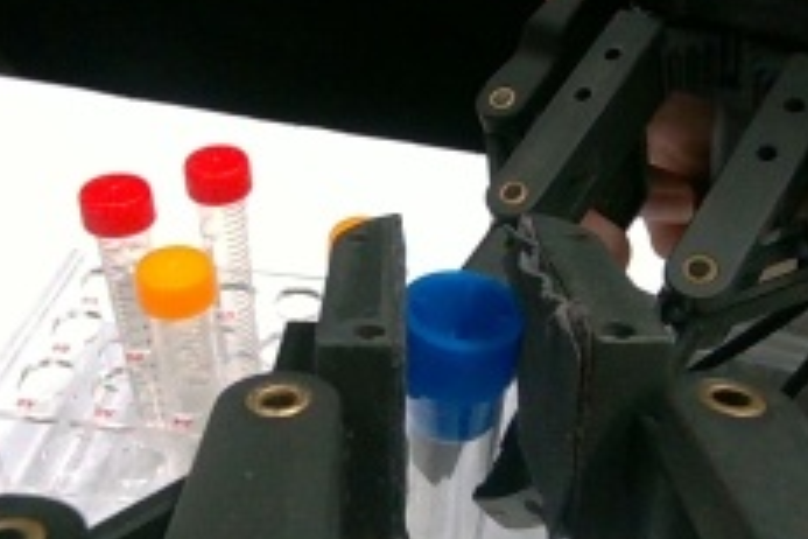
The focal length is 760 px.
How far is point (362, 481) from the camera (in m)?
0.078
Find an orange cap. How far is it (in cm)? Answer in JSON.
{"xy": [173, 267], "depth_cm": 20.6}
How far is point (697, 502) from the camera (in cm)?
6.0
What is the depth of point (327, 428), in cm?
6.6
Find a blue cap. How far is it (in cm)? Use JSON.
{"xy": [463, 302], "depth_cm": 9.5}
